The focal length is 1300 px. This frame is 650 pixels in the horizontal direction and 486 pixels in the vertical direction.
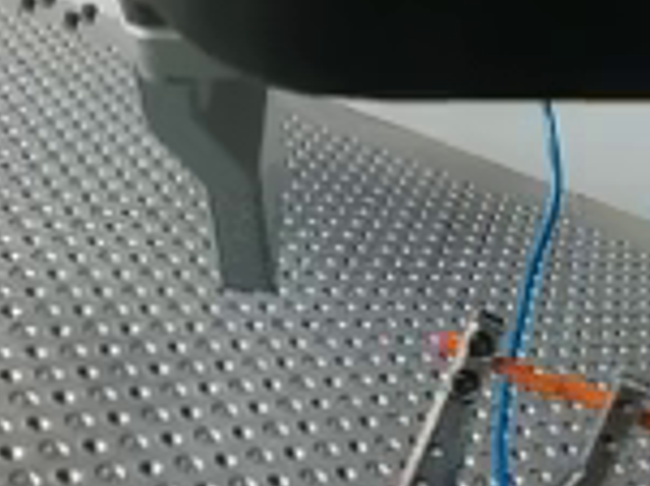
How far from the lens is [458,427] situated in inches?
8.32

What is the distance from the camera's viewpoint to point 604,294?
702mm

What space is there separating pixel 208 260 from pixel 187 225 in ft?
0.12

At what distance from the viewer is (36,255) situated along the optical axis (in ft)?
1.79

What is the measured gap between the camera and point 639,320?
684 mm

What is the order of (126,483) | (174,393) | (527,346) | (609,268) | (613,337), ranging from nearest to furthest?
(126,483)
(174,393)
(527,346)
(613,337)
(609,268)

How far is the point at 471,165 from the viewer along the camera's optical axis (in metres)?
0.84

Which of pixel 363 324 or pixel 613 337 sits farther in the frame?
pixel 613 337

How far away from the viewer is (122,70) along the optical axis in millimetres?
793

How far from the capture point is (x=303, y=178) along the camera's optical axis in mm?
721

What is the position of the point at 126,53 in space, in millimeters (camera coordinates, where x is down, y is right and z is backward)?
(-118, -123, -822)

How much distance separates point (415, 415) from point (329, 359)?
4.5cm

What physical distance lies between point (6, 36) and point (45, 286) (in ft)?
0.99

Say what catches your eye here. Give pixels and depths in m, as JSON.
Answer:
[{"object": "orange-tipped metal clip", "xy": [424, 475], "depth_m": 0.215}]

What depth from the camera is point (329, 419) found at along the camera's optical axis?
1.637 feet

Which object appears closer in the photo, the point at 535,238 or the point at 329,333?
the point at 329,333

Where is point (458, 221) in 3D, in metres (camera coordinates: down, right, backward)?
(-0.012, 0.075, -0.734)

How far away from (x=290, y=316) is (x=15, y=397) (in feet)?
0.47
